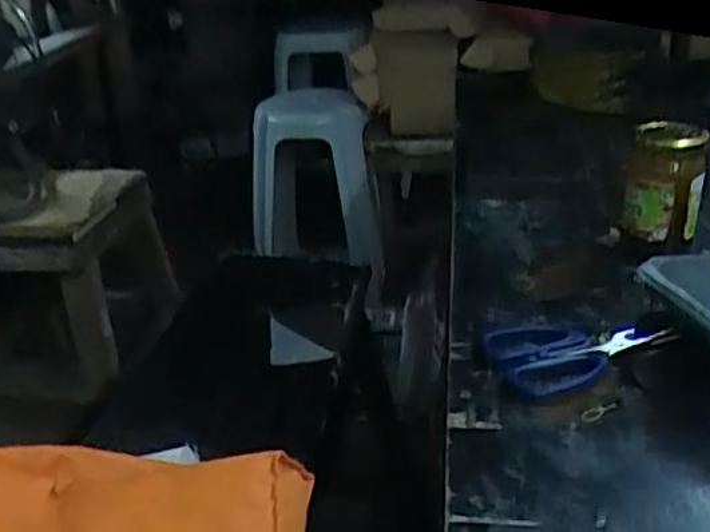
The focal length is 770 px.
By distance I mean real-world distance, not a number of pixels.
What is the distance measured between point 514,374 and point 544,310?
0.096 meters

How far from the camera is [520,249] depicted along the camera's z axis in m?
0.724

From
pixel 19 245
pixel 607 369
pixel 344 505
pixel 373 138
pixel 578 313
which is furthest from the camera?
pixel 373 138

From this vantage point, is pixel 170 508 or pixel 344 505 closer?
pixel 170 508

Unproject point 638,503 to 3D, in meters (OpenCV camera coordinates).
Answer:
(0.158, 0.133, 0.440)

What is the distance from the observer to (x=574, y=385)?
1.740ft

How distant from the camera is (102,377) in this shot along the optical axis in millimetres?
1650

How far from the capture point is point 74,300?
1.616 metres

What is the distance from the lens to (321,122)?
6.148 feet

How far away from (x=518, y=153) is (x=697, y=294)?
1.050ft

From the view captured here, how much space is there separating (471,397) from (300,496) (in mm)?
257

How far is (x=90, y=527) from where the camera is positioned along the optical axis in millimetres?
706

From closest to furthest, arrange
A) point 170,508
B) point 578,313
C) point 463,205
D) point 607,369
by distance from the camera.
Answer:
point 607,369, point 578,313, point 170,508, point 463,205

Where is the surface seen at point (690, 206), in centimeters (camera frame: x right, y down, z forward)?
(26.9, -4.8, 63.5)

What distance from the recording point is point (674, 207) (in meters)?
0.632

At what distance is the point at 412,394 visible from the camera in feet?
5.114

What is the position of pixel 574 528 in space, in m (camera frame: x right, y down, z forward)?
(0.119, 0.143, 0.426)

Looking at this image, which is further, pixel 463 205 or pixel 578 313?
pixel 463 205

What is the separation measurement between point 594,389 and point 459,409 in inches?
3.59

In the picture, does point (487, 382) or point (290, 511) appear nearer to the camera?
point (487, 382)

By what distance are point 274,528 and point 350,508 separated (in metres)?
0.631

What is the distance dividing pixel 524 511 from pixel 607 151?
46.2cm

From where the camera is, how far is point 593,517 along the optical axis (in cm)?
43.3
